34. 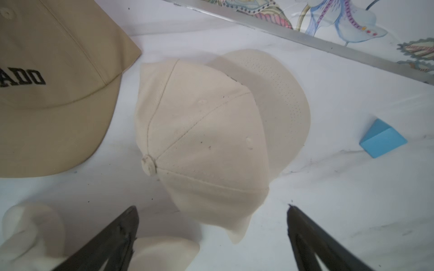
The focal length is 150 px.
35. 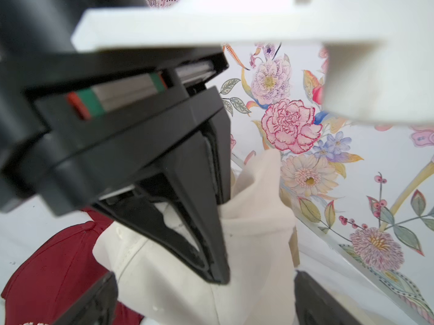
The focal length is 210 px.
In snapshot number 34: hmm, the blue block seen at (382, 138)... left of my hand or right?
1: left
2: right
2
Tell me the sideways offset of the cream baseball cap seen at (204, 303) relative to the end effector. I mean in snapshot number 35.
left: 0.1 cm
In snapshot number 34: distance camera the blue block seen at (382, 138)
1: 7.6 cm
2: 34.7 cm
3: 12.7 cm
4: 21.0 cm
4
